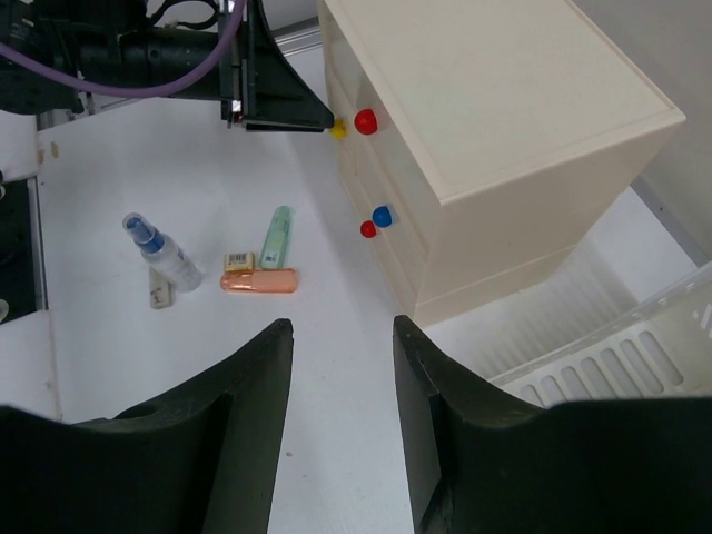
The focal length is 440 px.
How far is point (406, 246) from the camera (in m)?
0.36
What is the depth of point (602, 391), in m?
0.43
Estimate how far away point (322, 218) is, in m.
0.53
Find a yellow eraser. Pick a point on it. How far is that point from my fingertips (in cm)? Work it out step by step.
Where the fingertips would meet: pixel (342, 327), depth ≈ 14.9 cm
Yellow eraser: pixel (236, 261), depth ≈ 49.4 cm
Ahead = object depth - fingertip depth = 49.4 - 14.9 = 34.5 cm
Right of the fingertips ≈ -13.2 cm
Down from the fingertips ≈ -2.8 cm
Distance = sqrt(ahead^2 + right^2 + down^2) = sqrt(34.5^2 + (-13.2)^2 + (-2.8)^2) = 37.0 cm
